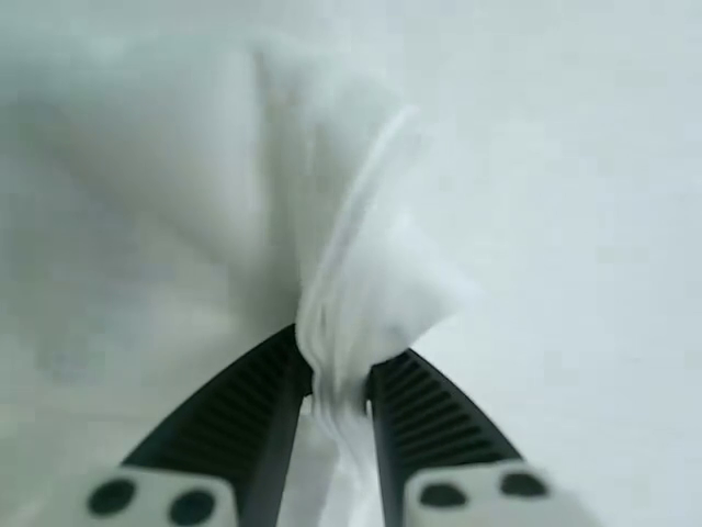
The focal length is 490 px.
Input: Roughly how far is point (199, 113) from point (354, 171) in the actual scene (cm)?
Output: 4.1
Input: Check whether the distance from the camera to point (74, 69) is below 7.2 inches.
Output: Yes.
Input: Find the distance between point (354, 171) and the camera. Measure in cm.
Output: 12.5
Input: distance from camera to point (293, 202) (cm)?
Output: 13.3
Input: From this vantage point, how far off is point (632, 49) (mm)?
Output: 122
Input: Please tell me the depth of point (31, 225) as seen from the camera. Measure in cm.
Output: 14.0
